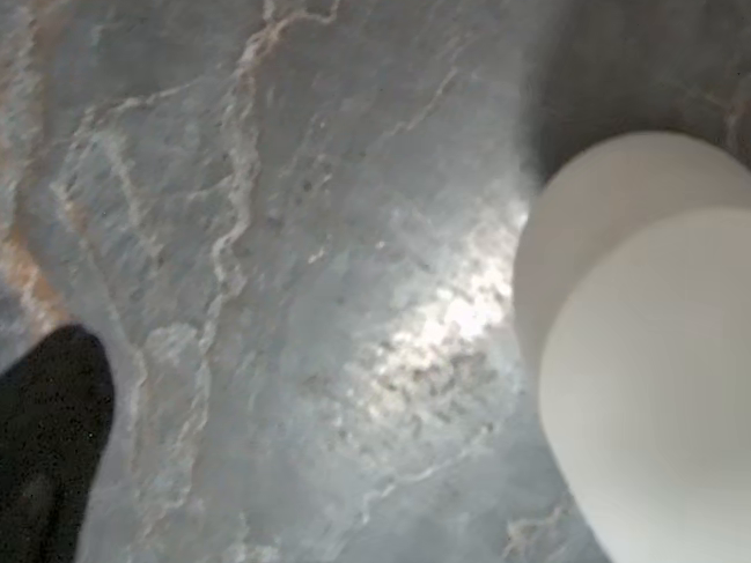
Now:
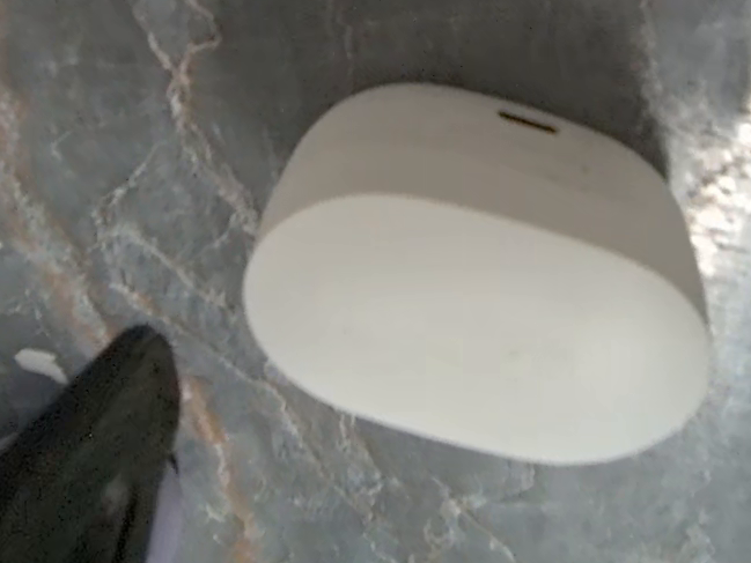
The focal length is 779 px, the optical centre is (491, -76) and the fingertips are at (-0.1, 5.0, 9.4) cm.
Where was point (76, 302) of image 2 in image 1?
[0, 183]
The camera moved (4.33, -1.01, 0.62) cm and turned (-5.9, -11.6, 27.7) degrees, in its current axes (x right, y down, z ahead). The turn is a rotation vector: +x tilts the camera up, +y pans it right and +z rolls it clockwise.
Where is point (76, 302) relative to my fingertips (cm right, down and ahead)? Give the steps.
In image 1: (0, 183)
Lens distortion: small
Corrected for the turn = (0, 183) rotated by (5.9, 11.6, -27.7) degrees = (339, 221)
Shift in x = 339 - 76 = 263 px
Pixels from centre = 339 - 491 = -152 px
Depth = (focal length * move right - pixels from centre * move ahead) / shift = (779 * 4.33 - (-152) * 0.62) / 263 = (3373.07 - (-94.24)) / 263 = 3467.31 / 263 = 13.2 cm
Right of the camera ≈ -7.0 cm
Down from the camera ≈ 6.0 cm
Offset = (right, down, depth) - fingertips = (-7.0, 6.0, 13.2) - (-0.1, 5.0, 9.4) = (-6.9, 1.0, 3.8) cm
Would closing now pinch that exact spot? no
